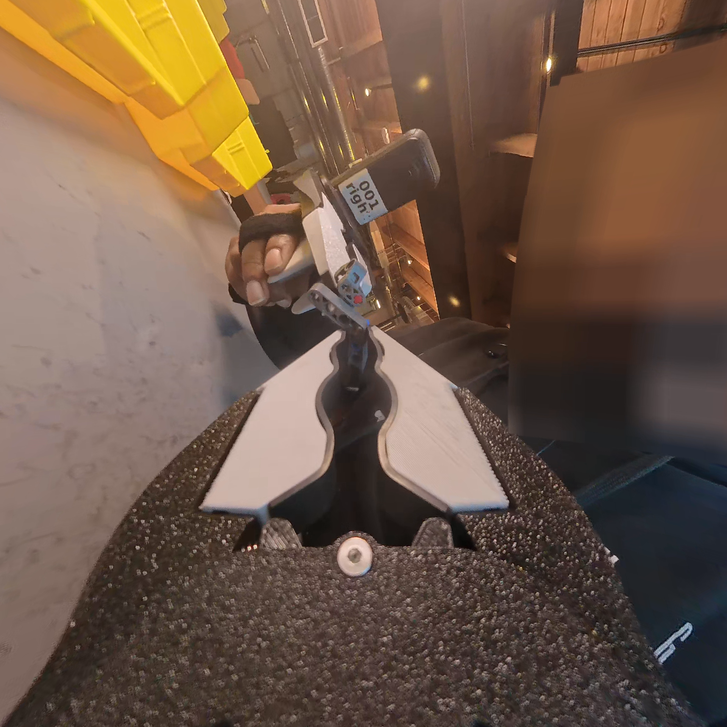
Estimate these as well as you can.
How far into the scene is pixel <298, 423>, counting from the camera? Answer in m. Depth: 0.084 metres.
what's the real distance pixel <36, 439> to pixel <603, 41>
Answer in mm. Best guess: 3671 millimetres.
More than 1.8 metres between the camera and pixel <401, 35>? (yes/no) yes
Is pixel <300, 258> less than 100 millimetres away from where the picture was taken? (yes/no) no
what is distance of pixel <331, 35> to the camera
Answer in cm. Around 444.1 centimetres.
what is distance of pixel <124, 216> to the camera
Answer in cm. Approximately 19.4 centimetres.
